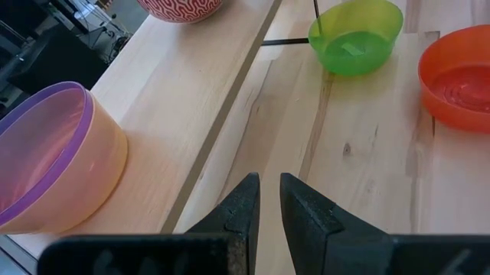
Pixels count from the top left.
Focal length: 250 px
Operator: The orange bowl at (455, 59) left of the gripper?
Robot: no
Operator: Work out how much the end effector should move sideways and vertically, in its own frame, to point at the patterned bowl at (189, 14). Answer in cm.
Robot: It's 7.0 centimetres to the left and 9.0 centimetres up.
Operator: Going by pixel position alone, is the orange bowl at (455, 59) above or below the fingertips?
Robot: In the shot, the orange bowl at (455, 59) is above the fingertips.
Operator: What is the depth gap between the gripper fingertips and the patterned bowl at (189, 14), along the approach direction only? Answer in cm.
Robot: Estimated 18.3 centimetres.
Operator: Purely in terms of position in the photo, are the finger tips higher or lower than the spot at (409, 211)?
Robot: The finger tips are higher in the photo.
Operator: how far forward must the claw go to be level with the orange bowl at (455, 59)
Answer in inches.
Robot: The orange bowl at (455, 59) is 8.0 inches ahead.
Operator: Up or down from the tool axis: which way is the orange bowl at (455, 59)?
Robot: For pointing at the orange bowl at (455, 59), the required vertical shift in gripper coordinates is up.
